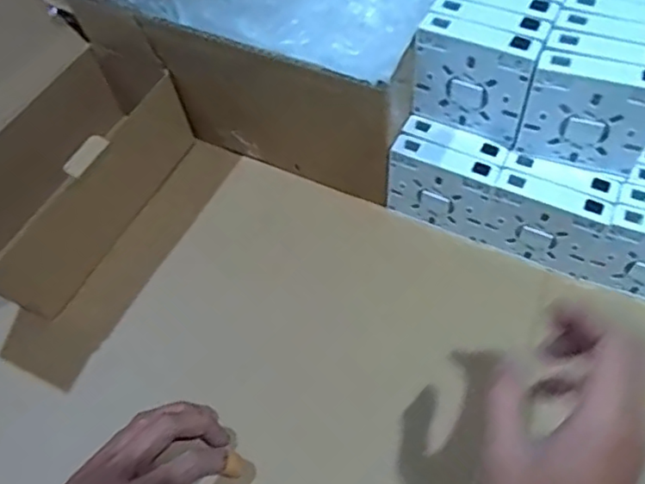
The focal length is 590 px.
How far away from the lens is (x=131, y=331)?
19.14 inches

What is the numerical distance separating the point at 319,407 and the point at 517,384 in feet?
0.631

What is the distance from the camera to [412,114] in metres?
0.482

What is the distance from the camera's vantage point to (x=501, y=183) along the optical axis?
1.461ft

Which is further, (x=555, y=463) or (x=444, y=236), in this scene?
(x=444, y=236)

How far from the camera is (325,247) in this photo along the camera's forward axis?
531mm

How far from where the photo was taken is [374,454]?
0.437 m

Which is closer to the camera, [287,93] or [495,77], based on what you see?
[495,77]

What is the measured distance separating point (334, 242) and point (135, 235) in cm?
18.4

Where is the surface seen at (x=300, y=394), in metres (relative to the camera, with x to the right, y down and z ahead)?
(-0.016, 0.118, 0.466)

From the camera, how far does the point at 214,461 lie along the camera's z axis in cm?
40.5

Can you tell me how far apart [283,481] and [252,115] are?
0.311 metres

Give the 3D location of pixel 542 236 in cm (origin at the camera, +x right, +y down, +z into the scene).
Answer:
(17.8, -0.5, 46.7)

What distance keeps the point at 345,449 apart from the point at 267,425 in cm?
6.2

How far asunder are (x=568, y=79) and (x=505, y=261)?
186 mm

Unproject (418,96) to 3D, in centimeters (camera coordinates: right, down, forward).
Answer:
(7.9, -11.9, 47.3)

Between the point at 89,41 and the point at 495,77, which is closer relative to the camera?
the point at 495,77

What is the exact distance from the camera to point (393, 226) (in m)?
0.530

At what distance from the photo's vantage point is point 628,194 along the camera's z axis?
429mm

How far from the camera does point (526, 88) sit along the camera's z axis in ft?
1.329

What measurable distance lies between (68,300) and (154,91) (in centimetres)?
19.3

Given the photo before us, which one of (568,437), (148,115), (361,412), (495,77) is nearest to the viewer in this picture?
(568,437)

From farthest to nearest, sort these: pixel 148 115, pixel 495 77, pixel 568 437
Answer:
pixel 148 115
pixel 495 77
pixel 568 437
